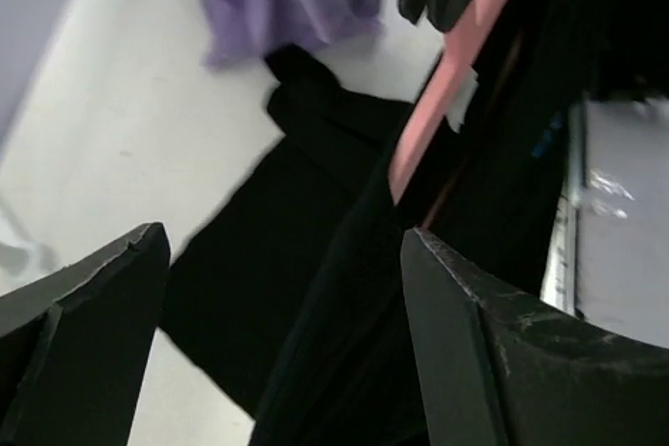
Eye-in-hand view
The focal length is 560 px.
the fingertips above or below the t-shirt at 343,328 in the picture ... above
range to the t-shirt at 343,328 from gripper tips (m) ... 0.080
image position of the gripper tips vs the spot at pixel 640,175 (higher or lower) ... lower
